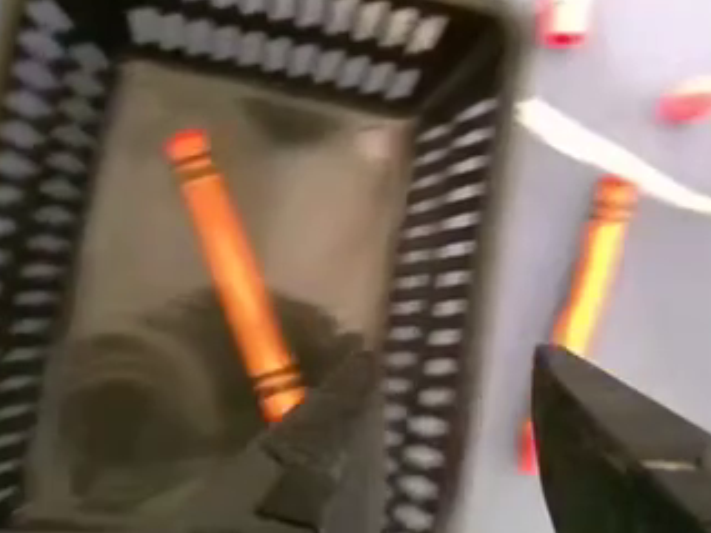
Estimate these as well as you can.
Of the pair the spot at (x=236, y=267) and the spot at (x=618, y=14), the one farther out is the spot at (x=618, y=14).
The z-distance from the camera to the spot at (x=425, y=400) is 18 centimeters.
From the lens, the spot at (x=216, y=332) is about 20 centimeters away.
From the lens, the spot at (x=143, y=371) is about 20 centimeters away.
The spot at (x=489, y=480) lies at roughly 21 centimeters from the camera.
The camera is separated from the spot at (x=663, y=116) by 23 centimeters.
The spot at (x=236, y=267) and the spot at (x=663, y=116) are 14 centimeters apart.
